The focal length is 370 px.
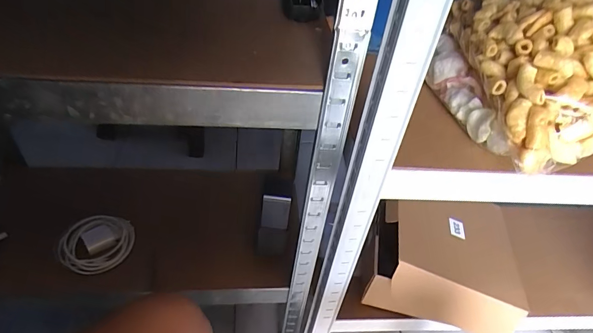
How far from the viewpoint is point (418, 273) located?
61.4cm

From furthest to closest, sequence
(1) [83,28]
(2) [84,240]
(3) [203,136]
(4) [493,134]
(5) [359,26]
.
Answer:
1. (3) [203,136]
2. (1) [83,28]
3. (2) [84,240]
4. (4) [493,134]
5. (5) [359,26]

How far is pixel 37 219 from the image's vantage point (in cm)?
83.7

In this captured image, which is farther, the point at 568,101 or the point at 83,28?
the point at 83,28

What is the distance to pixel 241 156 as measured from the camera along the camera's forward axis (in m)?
1.296

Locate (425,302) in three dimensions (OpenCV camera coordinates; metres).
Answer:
(0.225, 0.237, 0.648)

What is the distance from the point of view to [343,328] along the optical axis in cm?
71.5

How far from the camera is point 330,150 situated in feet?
1.409

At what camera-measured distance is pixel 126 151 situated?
1332mm

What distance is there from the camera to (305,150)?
2.786 feet

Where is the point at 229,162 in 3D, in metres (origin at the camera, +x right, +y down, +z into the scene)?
(-0.240, -0.013, 1.324)

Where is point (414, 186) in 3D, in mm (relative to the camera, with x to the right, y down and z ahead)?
(145, 24, 455)

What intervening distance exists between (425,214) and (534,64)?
34.7cm

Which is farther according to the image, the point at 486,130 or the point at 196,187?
the point at 196,187

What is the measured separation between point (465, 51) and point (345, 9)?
9.68 inches

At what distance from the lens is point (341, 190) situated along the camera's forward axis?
0.488 m

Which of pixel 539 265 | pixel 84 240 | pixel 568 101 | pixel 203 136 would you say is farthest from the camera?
pixel 203 136

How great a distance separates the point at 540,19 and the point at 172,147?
1.152 m

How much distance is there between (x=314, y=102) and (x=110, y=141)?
1140mm

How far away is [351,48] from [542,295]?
0.783m

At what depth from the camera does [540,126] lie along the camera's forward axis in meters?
0.382

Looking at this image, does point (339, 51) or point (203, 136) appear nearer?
point (339, 51)

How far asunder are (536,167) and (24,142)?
90.1 cm
